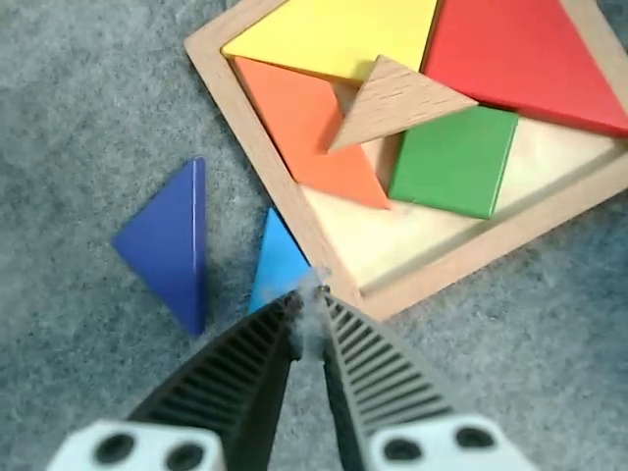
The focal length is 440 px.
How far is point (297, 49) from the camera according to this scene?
15.2 centimetres

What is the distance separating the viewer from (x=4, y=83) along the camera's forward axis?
0.581 feet

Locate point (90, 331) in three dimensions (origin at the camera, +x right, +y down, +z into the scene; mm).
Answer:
(-89, 38, 178)

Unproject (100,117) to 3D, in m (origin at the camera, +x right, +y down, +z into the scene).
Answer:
(-0.082, -0.046, 0.173)

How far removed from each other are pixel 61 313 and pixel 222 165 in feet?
0.294

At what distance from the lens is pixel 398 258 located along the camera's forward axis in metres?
0.158

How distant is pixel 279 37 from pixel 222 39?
21 mm

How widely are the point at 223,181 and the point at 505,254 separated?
0.105m

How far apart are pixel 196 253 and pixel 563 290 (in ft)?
0.423

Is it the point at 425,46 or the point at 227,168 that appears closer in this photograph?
the point at 425,46

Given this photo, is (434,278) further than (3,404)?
No

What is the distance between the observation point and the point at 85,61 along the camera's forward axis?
17.2 cm

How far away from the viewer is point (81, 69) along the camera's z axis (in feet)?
0.566

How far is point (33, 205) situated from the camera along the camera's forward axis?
0.586ft

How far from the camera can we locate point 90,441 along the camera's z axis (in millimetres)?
73

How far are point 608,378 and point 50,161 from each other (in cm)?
22.1

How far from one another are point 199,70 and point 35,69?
0.072 metres

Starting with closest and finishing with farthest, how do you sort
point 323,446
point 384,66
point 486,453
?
point 486,453, point 384,66, point 323,446

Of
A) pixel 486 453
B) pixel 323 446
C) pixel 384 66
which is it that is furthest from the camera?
pixel 323 446

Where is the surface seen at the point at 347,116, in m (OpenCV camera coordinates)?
(0.011, -0.038, 0.142)

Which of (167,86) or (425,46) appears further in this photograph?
(167,86)

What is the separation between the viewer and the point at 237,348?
0.104m

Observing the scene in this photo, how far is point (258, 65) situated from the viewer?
0.154 meters
